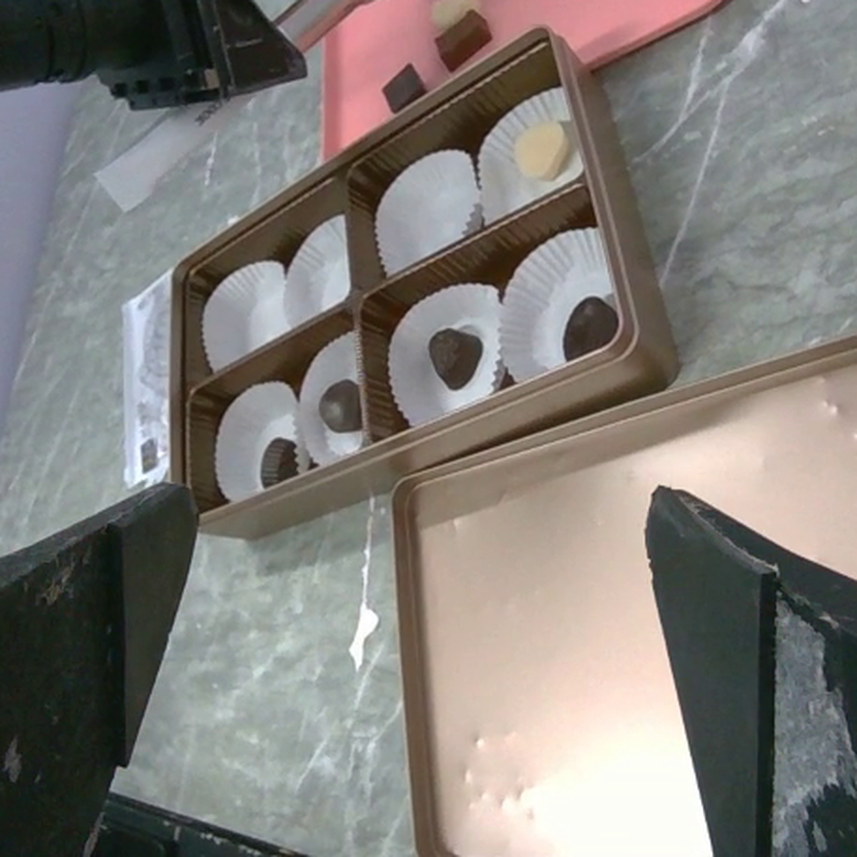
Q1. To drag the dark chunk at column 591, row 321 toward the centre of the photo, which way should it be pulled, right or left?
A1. Left

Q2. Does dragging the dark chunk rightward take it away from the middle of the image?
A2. Yes

